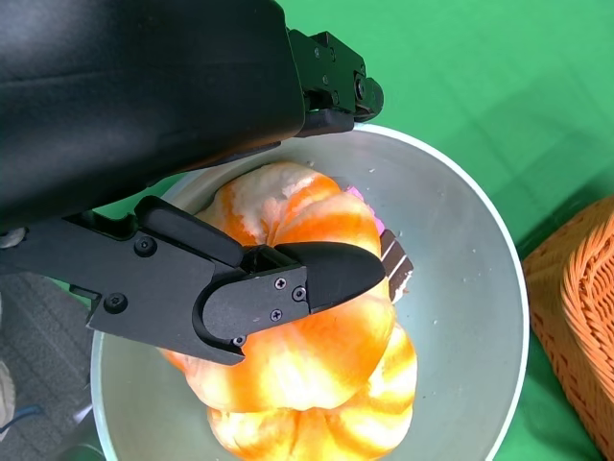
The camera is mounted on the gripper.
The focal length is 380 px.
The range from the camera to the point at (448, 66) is 11.7 inches.
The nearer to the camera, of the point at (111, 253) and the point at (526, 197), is the point at (111, 253).
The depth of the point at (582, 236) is 9.3 inches.
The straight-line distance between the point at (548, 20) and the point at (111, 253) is 15.6 inches.
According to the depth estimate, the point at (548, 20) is 12.8 inches from the camera.
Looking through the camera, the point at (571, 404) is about 12.9 inches away.
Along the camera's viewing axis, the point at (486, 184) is 12.1 inches out.
